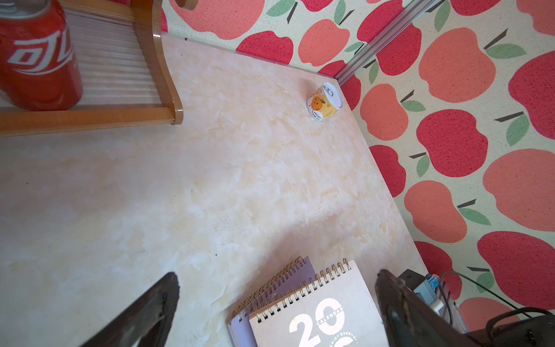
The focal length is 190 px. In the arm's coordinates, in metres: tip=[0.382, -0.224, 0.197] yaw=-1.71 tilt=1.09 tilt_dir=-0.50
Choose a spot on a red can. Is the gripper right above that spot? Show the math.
Red can: at (55, 89)
Where the gripper would land: (186, 283)
Gap right in the image ~ -0.163 m
Gap up in the image ~ 0.151 m
Image right, in the arm's axes = (cos(yaw), sin(yaw)) = (cos(-1.71), sin(-1.71)) = (-0.139, -0.990)
Image up, in the arm's axes = (-sin(yaw), cos(yaw)) = (0.990, -0.139)
Move = gap right * image right + gap up * image up = -0.163 * (-0.139, -0.990) + 0.151 * (0.990, -0.139) = (0.172, 0.140) m
Target = tip + move = (0.382, -0.224) + (0.172, 0.140) = (0.554, -0.084) m
Length of the move = sqrt(0.172**2 + 0.140**2) = 0.222 m
Lined up (within 0.02 m)? 0.222 >= 0.02, so no
